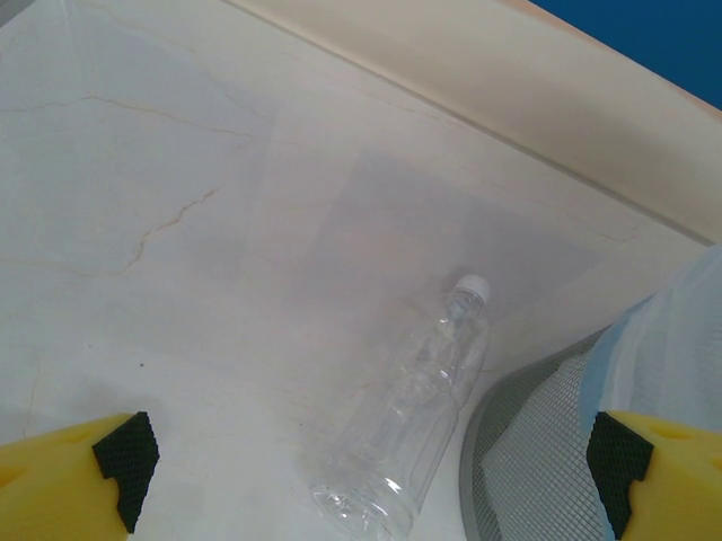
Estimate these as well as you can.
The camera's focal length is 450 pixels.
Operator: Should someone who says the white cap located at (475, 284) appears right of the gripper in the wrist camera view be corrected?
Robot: No.
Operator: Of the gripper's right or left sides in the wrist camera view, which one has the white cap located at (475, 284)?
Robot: Right.
